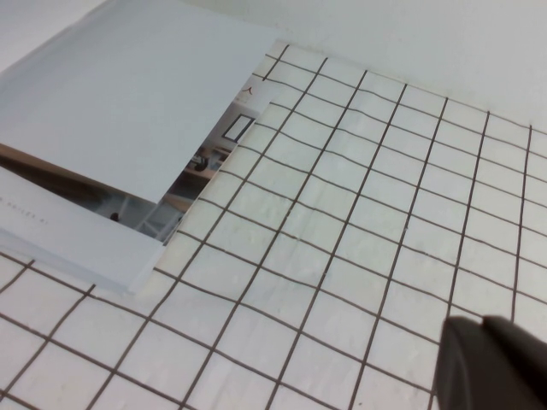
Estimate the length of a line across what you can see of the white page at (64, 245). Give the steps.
Physical size ≈ 4.8 cm
Opposite edges: (54, 266), (82, 208)
Size in the image = sqrt((82 - 54)^2 + (266 - 208)^2) = 64 px
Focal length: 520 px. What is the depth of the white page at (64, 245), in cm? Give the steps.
Depth = focal length * physical size / size in the image = 520 * 4.8 / 64 = 39.0 cm
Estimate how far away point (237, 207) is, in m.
0.417
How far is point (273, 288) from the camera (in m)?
0.373
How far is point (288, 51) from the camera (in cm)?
58.0
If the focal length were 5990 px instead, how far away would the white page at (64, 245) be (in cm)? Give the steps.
Depth = focal length * physical size / size in the image = 5990 * 4.8 / 64 = 449.2 cm
